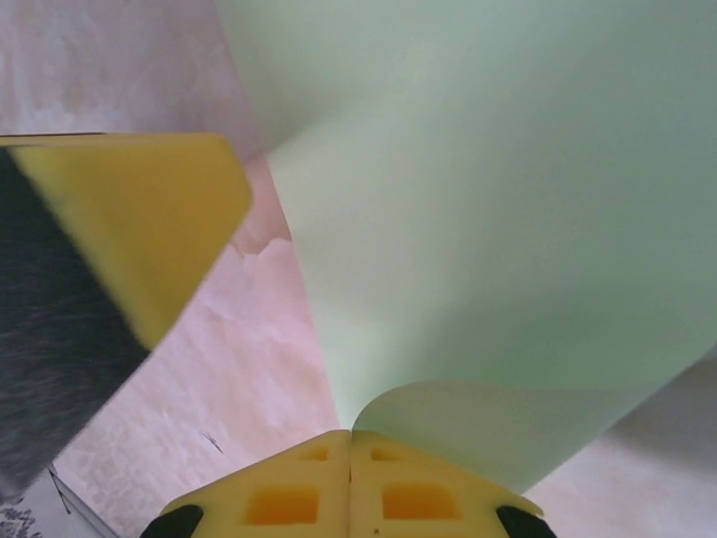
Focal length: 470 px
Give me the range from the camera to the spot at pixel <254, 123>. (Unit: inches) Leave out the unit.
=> 4.9
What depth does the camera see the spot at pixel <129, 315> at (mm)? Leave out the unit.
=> 70
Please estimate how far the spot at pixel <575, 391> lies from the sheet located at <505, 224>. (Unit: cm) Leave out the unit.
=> 3.5
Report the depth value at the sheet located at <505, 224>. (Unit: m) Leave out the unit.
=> 0.089
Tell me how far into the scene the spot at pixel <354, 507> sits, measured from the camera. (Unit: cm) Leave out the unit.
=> 6.2
